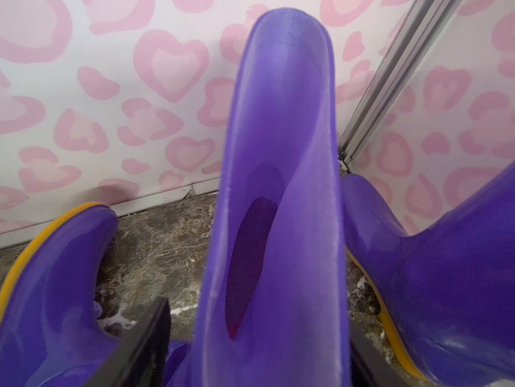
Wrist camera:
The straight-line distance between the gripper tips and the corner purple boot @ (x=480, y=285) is 196 millimeters.
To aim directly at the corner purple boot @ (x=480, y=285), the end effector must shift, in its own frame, down.
